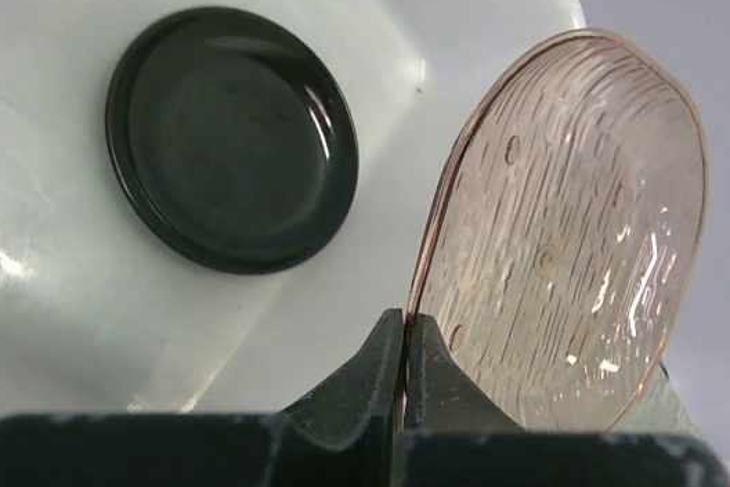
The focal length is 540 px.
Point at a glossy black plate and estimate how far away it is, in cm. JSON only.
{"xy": [230, 140], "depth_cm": 30.9}
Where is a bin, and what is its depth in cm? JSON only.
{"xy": [76, 327], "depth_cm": 26.2}
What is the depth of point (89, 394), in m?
0.27
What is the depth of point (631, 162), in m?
0.21
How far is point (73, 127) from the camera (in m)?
0.26
